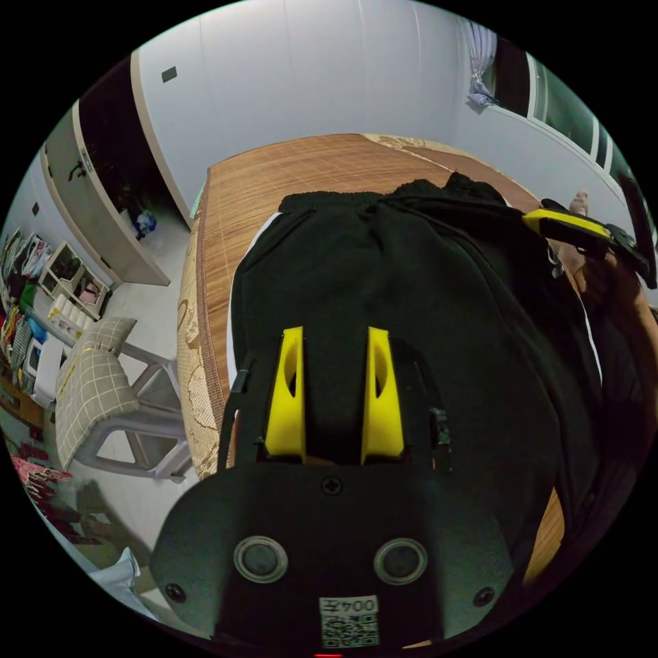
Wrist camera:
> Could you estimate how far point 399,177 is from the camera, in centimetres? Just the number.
44.1
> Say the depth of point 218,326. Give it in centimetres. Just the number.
22.1
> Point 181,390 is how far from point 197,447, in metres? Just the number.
0.081
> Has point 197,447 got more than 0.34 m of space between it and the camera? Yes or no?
no
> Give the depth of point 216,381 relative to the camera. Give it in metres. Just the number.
0.191
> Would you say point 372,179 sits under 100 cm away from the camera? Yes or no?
yes
